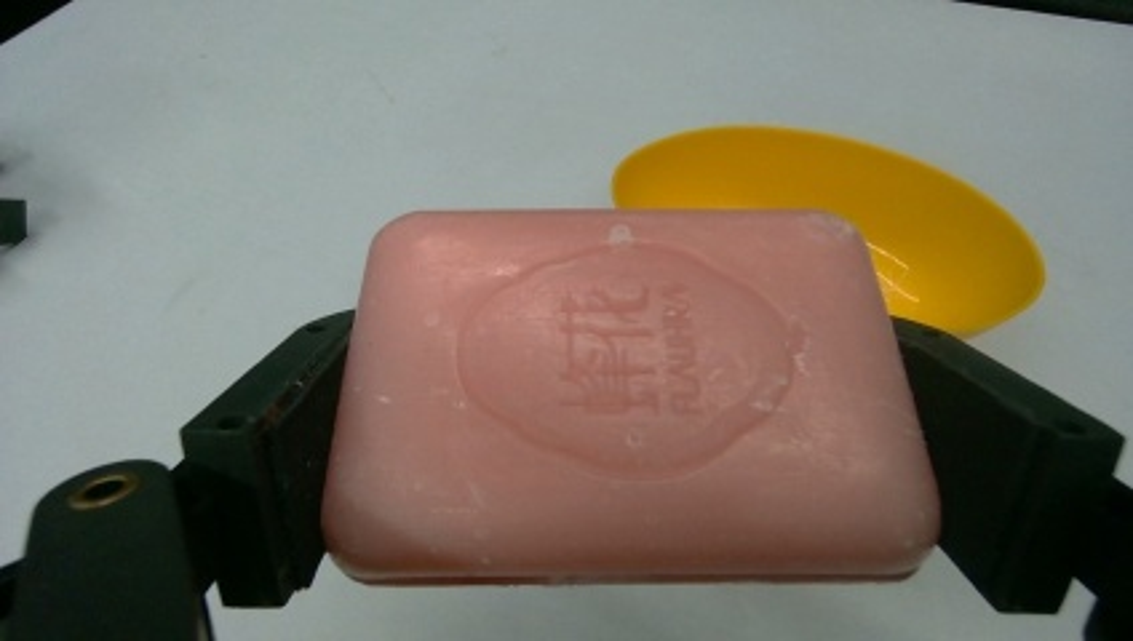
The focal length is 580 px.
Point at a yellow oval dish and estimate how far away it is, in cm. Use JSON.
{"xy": [957, 260], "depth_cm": 18.3}
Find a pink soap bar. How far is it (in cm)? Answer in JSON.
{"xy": [626, 415], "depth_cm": 6.9}
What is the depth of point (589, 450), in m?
0.068
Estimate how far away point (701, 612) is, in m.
0.174
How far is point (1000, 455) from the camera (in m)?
0.067
